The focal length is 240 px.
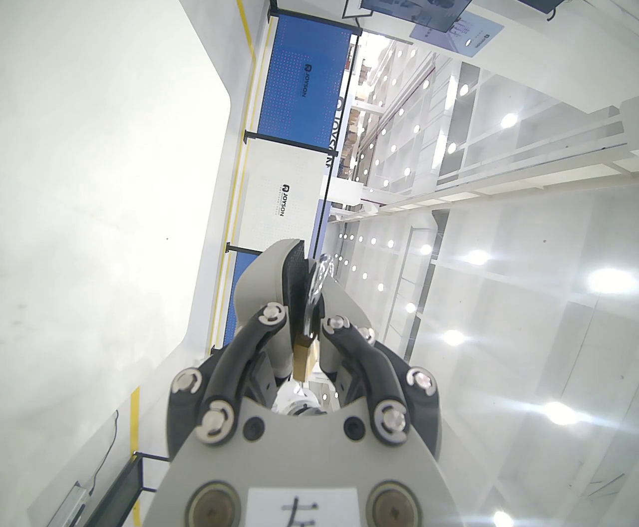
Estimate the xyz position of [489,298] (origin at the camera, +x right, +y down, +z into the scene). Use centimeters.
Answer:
(419.0, 83.1, 544.5)

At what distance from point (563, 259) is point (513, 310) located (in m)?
1.378

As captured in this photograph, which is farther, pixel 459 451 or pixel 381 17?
pixel 459 451

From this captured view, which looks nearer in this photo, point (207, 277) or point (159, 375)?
point (159, 375)

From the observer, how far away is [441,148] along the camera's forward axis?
648.3 centimetres

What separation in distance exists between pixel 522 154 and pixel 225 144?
618.2 centimetres

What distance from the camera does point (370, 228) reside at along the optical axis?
9.615 metres

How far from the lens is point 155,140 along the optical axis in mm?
311

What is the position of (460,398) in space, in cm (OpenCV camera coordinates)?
(368.4, 333.8, 565.8)

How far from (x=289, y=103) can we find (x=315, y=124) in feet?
1.322

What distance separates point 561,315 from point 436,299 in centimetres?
281.1

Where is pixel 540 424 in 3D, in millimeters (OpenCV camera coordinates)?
(4408, 3098, 4134)

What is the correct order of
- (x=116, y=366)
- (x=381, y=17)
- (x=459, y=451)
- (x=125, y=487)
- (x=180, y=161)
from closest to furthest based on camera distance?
1. (x=116, y=366)
2. (x=180, y=161)
3. (x=125, y=487)
4. (x=381, y=17)
5. (x=459, y=451)

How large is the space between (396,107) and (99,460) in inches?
406.63

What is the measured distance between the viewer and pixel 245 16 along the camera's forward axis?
2.082m

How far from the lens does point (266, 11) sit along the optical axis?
2.560m

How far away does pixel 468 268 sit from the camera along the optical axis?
601.7 cm

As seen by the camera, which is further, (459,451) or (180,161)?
(459,451)

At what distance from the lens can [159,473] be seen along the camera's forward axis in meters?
2.143

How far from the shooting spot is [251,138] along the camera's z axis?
297.0 cm

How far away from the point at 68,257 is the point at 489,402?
7.149 m

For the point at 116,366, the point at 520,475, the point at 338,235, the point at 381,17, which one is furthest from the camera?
the point at 338,235

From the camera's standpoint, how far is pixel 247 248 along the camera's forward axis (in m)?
3.209
